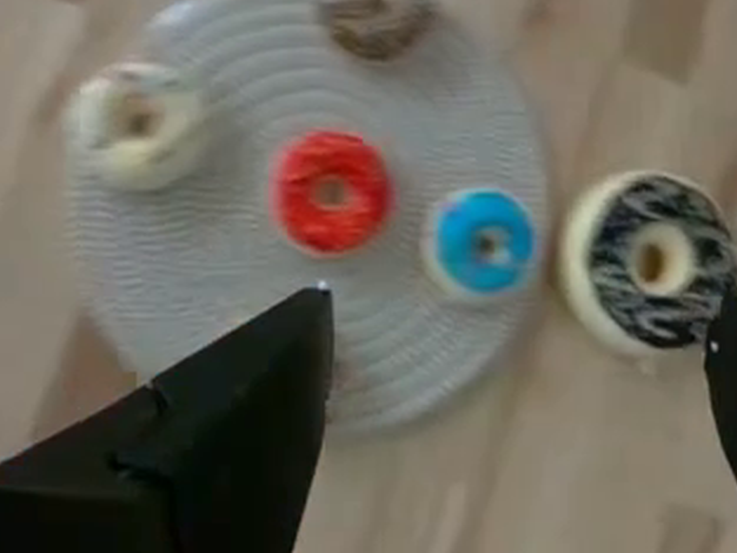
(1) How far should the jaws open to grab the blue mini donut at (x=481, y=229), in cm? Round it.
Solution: 5 cm.
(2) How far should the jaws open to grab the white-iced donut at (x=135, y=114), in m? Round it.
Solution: 0.05 m.
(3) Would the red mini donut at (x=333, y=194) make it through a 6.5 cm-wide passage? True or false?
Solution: True.
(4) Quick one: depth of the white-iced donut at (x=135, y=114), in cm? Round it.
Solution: 30 cm.
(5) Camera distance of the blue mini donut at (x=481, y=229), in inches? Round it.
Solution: 13 in.
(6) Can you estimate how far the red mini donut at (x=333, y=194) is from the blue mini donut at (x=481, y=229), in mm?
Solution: 65 mm.
